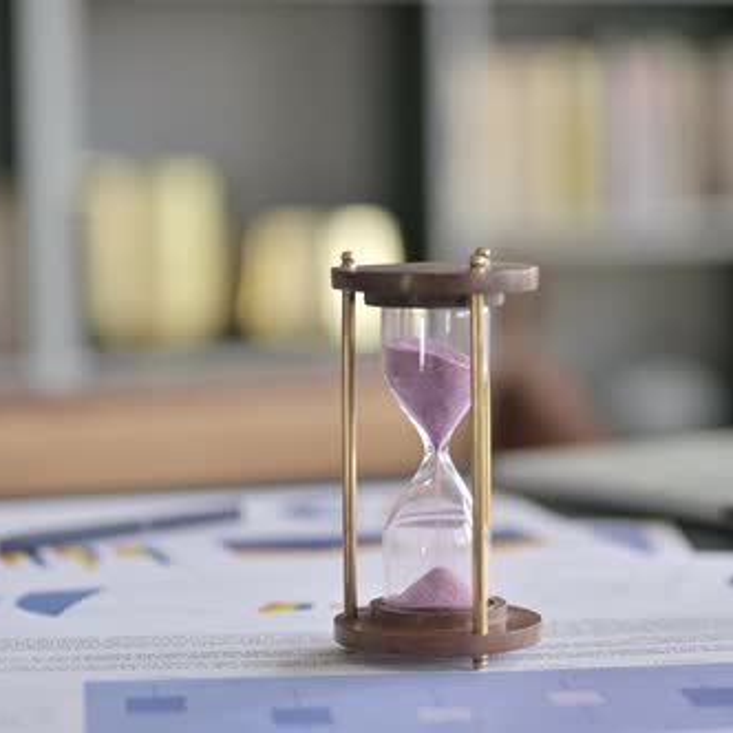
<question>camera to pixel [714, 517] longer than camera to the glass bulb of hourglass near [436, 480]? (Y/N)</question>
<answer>Y</answer>
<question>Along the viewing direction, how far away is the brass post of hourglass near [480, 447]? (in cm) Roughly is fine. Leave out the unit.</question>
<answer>103</answer>
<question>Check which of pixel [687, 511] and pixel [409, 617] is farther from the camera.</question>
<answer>pixel [687, 511]</answer>
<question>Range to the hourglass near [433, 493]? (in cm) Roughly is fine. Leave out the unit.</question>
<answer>105</answer>
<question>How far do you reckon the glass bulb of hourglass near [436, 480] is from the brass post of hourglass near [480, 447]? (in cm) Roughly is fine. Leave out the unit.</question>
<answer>3</answer>
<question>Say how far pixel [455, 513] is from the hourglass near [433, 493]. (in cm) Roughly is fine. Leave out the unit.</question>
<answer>1</answer>
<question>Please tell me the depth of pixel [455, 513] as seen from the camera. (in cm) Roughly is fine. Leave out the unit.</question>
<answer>105</answer>
